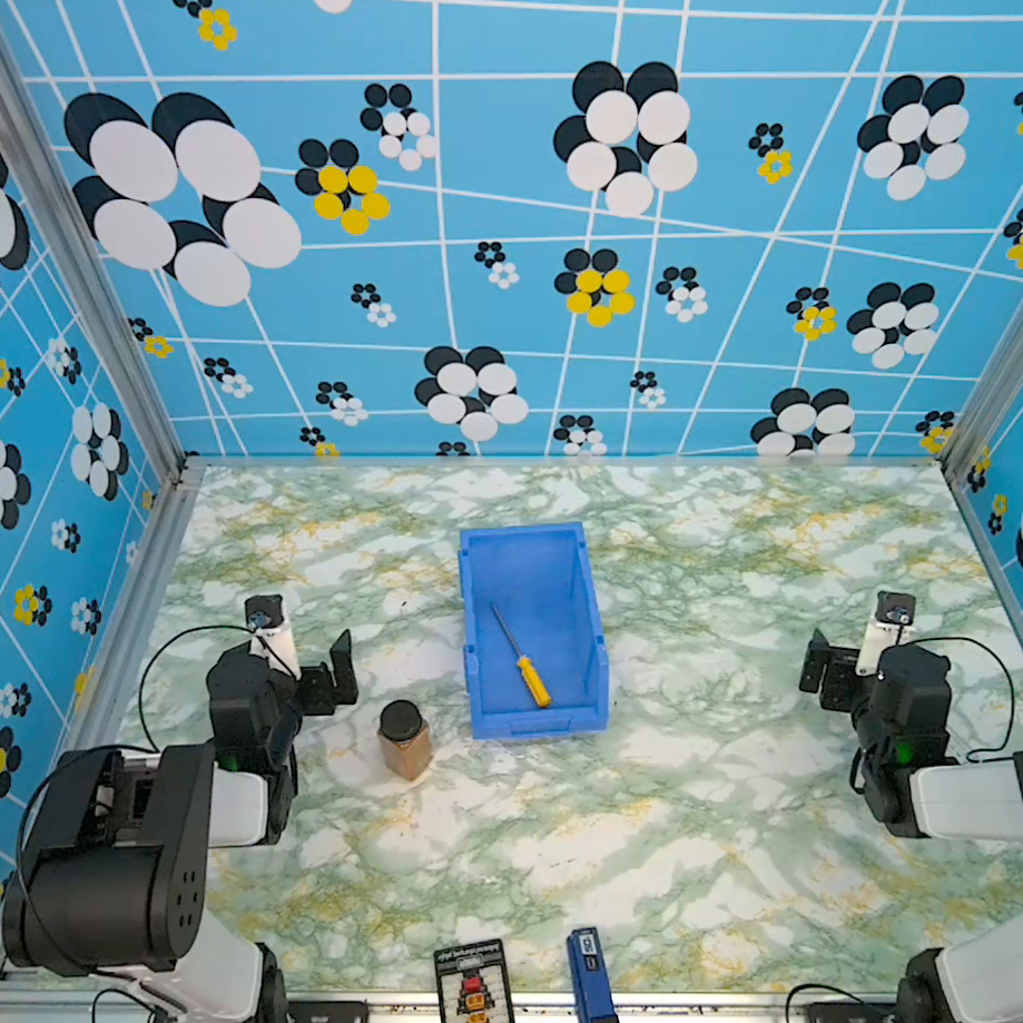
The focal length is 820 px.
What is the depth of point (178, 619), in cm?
105.9
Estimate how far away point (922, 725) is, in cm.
72.8
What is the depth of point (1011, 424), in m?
1.13
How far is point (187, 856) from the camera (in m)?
0.48
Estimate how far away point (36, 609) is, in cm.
93.9
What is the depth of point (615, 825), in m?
0.89
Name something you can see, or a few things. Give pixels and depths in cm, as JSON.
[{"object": "brown jar black lid", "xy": [405, 735], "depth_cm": 84.7}]
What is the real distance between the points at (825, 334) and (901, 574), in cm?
33.7
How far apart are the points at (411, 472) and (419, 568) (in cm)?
17.4
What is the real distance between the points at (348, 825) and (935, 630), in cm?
75.5
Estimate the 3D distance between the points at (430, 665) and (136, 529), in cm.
50.6
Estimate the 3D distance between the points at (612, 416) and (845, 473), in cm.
35.3
